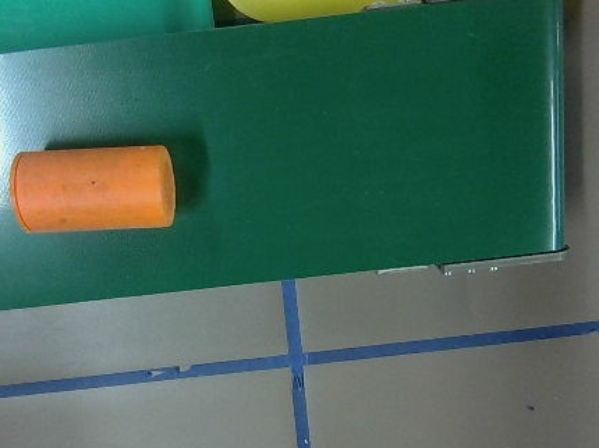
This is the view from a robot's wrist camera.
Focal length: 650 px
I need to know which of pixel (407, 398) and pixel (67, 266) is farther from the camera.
pixel (407, 398)
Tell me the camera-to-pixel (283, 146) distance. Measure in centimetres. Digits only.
38.1
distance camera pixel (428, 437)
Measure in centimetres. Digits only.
49.7
